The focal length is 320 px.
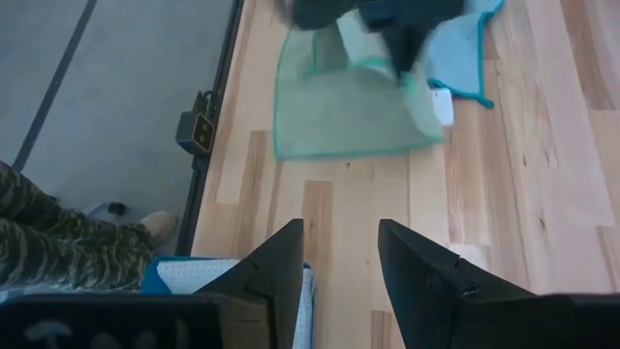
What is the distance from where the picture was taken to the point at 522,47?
43.8 cm

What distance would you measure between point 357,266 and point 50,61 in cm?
230.6

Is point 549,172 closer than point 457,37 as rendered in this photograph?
Yes

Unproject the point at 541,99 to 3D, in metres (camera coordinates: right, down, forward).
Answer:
(0.301, -0.102, 0.407)

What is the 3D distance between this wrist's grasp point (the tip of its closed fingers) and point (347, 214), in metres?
0.287

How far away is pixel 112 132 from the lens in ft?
5.159

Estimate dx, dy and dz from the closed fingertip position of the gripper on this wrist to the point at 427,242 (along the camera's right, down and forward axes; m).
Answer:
(0.021, -0.001, -0.026)

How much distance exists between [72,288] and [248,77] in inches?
31.68

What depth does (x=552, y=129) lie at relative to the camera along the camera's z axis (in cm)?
39.0

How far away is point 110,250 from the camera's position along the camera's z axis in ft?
3.339

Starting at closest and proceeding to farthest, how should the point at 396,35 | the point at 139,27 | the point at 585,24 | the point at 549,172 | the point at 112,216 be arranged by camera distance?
the point at 396,35, the point at 549,172, the point at 585,24, the point at 112,216, the point at 139,27

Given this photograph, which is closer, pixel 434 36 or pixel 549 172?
pixel 549 172

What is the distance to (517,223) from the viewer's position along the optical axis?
0.358m

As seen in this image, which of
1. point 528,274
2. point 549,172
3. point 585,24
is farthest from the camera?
point 585,24

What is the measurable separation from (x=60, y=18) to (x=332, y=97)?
2.388m

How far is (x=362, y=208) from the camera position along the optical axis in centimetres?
39.2

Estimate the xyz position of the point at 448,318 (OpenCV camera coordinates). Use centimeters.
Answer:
(2.7, 2.8, 6.2)

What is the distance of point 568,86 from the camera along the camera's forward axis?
407 millimetres

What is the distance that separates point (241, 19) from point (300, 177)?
0.319 meters

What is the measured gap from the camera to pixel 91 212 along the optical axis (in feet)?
4.485

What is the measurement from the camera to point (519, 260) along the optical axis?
0.344m

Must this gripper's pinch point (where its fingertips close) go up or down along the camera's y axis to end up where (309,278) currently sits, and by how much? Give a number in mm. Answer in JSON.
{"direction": "down", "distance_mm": 81}

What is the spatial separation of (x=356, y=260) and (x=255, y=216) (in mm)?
141

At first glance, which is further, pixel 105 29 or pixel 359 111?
pixel 105 29

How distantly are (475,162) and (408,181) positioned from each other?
0.284 feet

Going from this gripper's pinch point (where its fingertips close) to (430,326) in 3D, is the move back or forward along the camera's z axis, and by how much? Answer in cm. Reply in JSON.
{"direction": "back", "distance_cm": 4.0}

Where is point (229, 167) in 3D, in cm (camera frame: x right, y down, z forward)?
(-11.5, -1.4, 44.1)
